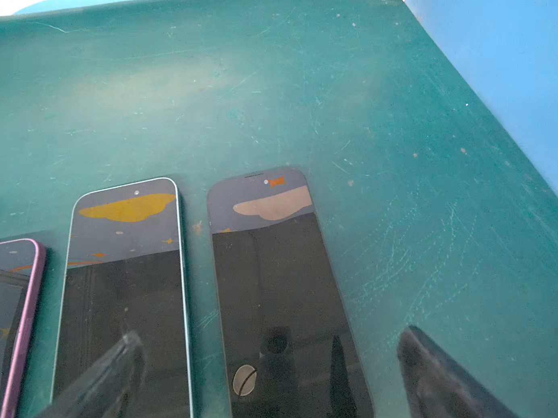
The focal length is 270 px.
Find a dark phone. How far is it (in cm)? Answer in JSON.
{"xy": [279, 294], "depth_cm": 16.2}
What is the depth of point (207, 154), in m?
0.216
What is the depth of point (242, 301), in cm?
16.1
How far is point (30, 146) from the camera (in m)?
0.222
